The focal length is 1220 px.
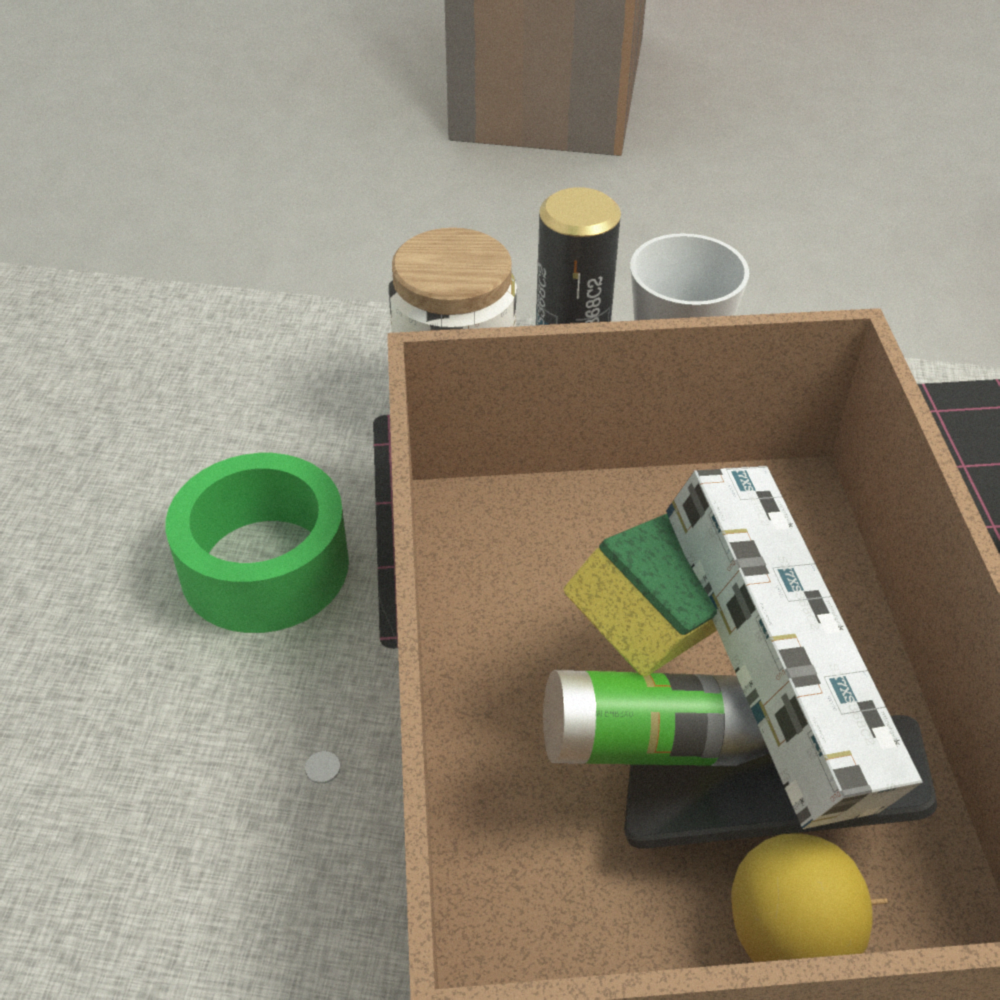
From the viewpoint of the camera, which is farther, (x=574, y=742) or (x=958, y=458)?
(x=958, y=458)

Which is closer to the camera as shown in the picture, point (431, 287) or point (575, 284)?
point (431, 287)

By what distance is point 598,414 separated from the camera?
77.5cm

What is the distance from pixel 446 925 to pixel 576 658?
0.175m

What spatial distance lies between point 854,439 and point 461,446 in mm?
250

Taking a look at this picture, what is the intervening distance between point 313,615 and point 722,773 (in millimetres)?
260

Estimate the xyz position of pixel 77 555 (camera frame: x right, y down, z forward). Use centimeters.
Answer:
(-26.4, 3.5, 76.3)

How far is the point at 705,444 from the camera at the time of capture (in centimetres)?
80.4

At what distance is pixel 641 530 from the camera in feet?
2.018

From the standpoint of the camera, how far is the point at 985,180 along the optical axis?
91.82 inches

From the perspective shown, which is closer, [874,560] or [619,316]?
[874,560]

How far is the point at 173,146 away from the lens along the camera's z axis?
94.53 inches

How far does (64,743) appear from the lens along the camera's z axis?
0.670 metres

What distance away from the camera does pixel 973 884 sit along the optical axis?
0.613 m

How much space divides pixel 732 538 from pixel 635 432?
8.36 inches

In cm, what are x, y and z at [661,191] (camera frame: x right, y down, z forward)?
(30.4, -58.2, 230.1)

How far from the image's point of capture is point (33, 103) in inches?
98.91
